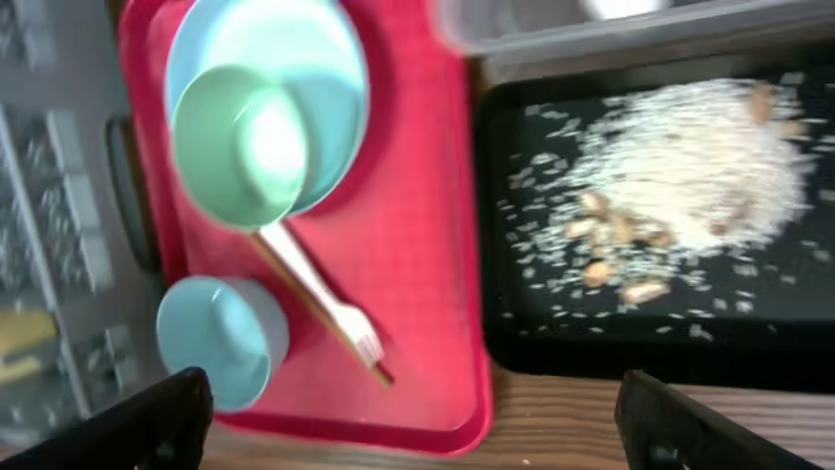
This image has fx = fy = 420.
I need the approach-axis distance from the fingertips to the red serving tray near column 386, row 235.
Answer:
23.3 centimetres.
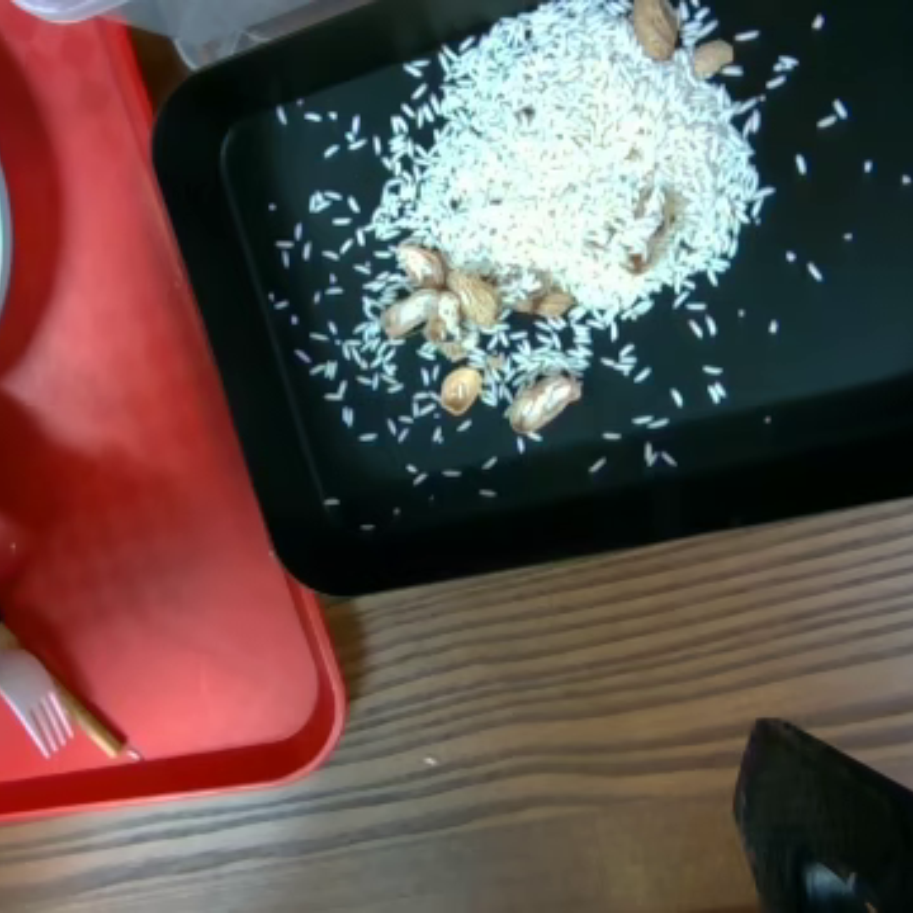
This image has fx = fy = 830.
I need the approach-axis distance from the fingertips to the red serving tray near column 72, row 480.
Answer:
24.8 centimetres.
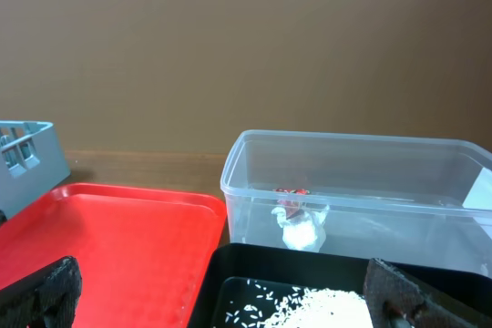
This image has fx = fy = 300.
I need the approach-axis distance from the fingertips to the red serving tray near column 138, row 233.
Answer:
25.2 centimetres.
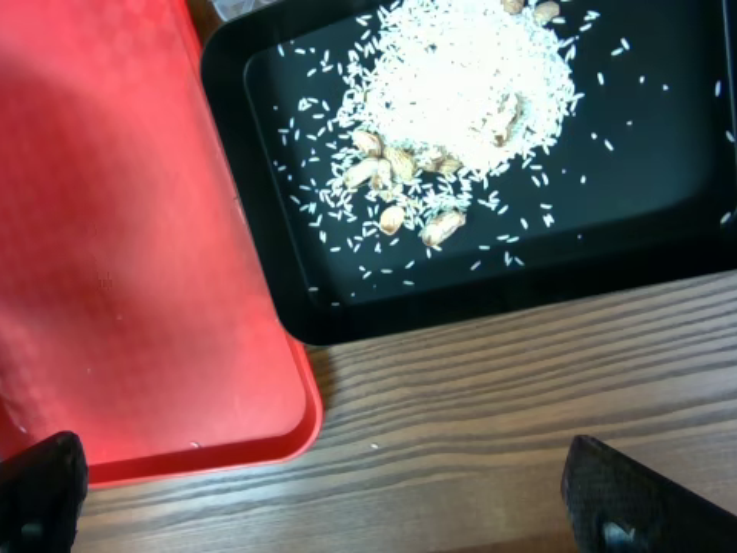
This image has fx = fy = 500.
I need the approach-axis distance from the fingertips to the red serving tray near column 29, row 151.
Answer:
27.9 centimetres.
